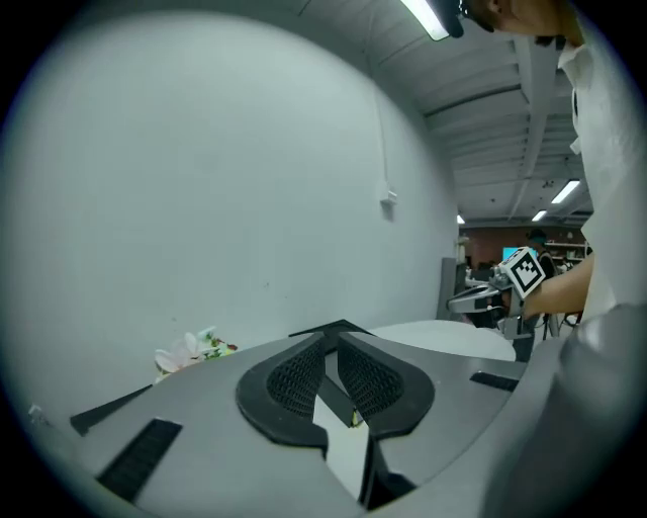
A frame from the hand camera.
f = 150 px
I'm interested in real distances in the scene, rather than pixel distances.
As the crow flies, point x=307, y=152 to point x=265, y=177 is 7 inches.
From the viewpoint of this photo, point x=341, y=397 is 8 inches away.
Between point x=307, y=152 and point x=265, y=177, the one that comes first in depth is point x=265, y=177.
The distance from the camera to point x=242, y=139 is 13 inches.
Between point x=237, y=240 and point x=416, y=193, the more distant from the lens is point x=416, y=193.
